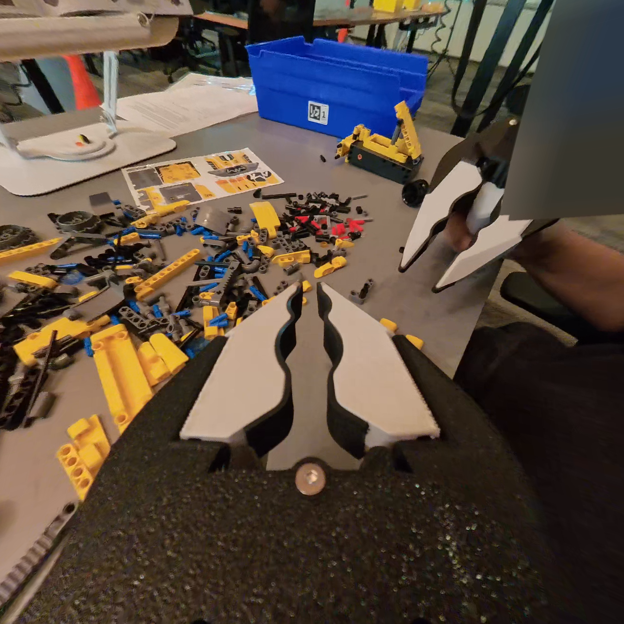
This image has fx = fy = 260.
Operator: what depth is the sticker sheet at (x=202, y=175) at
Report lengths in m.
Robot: 0.376 m.
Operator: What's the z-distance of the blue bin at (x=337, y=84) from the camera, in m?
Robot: 0.431 m.
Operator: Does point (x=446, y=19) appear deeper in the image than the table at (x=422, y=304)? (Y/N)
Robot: Y.
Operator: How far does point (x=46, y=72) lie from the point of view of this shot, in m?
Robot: 1.519 m.
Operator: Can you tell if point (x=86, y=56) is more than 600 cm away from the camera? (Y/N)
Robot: N.
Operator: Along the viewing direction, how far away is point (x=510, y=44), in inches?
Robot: 172.2 in.
